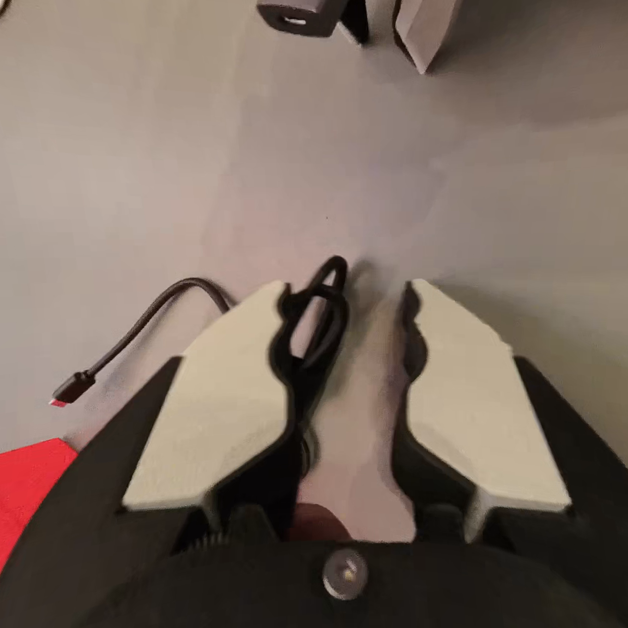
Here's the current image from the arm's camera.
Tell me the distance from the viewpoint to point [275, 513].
roughly 0.185 m
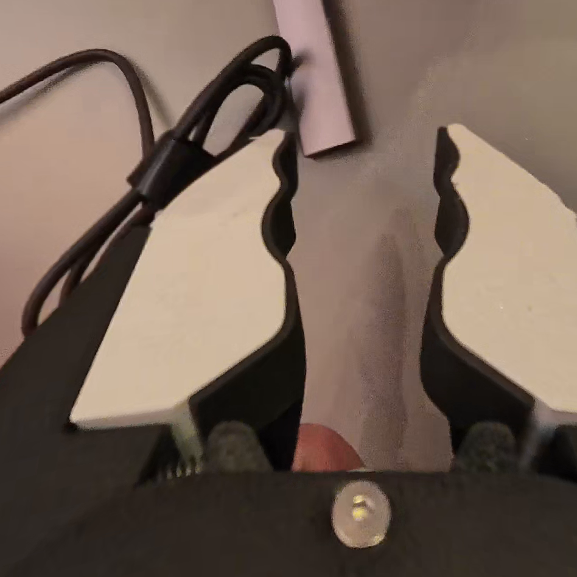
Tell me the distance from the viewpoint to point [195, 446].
roughly 0.073 m
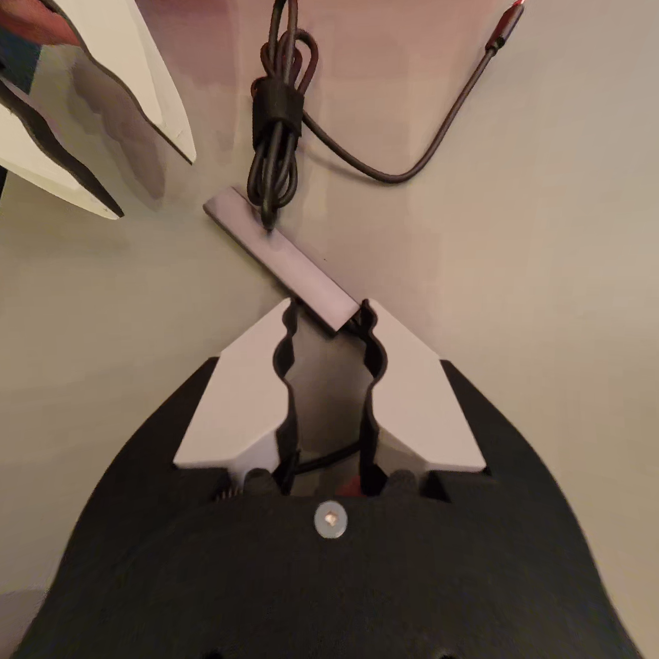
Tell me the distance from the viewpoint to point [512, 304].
roughly 0.154 m
